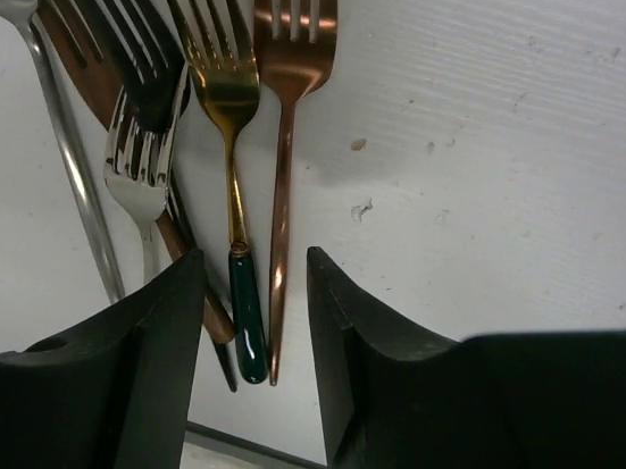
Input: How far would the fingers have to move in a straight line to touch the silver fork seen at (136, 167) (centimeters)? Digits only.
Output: 5.5
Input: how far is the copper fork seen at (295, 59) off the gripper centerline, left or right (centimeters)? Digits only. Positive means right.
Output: 1.3
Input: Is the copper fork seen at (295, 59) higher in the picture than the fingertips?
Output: yes
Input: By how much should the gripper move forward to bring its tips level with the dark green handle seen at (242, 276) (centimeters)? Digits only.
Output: 1.6
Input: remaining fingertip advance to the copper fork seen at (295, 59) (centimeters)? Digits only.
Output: 4.6
